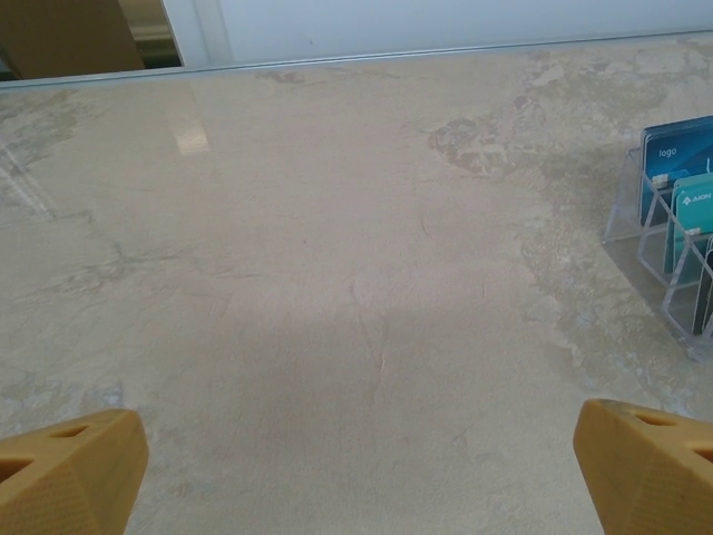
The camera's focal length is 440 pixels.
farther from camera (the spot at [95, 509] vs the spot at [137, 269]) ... the spot at [137, 269]
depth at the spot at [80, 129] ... 41.1 centimetres
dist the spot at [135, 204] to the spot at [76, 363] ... 13.7 centimetres
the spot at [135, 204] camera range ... 34.7 centimetres
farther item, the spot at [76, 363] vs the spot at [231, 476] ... the spot at [76, 363]
